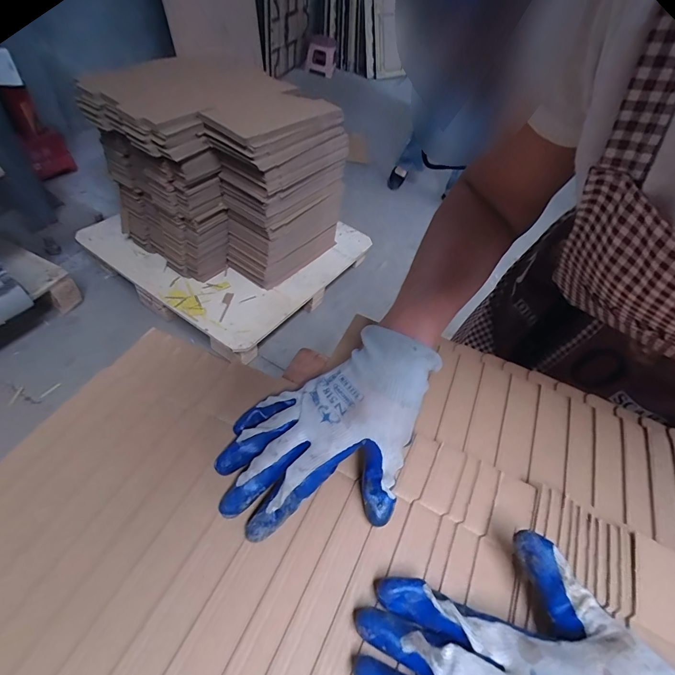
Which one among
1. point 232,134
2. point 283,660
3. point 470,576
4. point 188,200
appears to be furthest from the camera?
point 188,200

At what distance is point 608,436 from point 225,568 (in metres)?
0.37

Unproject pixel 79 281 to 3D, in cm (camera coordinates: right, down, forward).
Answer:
(-89.2, -19.3, 125.9)

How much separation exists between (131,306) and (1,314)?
0.36 metres

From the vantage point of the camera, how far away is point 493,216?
0.34 meters

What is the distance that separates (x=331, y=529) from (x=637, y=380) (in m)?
0.37

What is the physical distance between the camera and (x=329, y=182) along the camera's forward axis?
134.4 centimetres

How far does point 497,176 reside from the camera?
1.065ft

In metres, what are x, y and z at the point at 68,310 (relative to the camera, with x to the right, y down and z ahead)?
(-0.920, -0.091, 1.244)

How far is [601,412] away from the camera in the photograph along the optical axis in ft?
1.24

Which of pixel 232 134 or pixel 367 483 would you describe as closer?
pixel 367 483

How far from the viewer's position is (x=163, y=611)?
9.06 inches

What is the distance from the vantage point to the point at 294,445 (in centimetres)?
26.3

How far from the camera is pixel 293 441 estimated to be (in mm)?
264

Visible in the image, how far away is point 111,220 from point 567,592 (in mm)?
1622

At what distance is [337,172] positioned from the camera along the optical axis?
135.4 centimetres

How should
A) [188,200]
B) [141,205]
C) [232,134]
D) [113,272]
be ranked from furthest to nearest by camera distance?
1. [113,272]
2. [141,205]
3. [188,200]
4. [232,134]

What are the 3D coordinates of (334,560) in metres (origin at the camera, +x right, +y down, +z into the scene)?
(-0.002, 0.158, 0.257)

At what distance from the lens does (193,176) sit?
1.05 metres

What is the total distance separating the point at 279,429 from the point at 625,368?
1.253 feet

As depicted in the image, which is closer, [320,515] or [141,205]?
[320,515]

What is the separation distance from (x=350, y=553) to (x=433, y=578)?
5.9cm

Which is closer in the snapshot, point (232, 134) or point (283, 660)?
point (283, 660)
